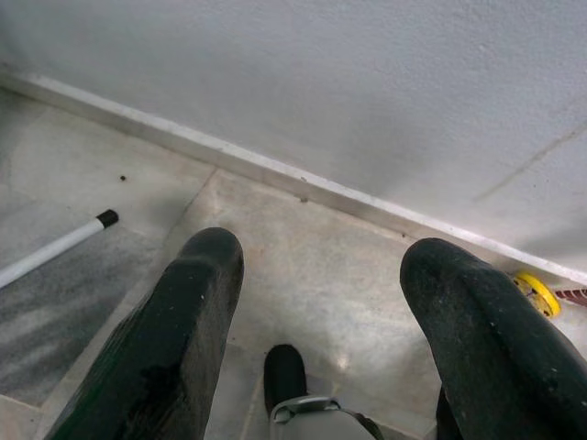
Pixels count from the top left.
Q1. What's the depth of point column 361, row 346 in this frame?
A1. 65.9 centimeters

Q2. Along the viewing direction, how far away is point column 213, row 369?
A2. 7.8 centimeters

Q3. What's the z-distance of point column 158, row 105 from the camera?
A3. 59.4 centimeters

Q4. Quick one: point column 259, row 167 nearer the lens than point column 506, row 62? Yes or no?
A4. No

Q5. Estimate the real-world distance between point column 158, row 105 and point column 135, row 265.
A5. 28.4 centimeters

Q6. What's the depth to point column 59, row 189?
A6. 70.7 centimeters

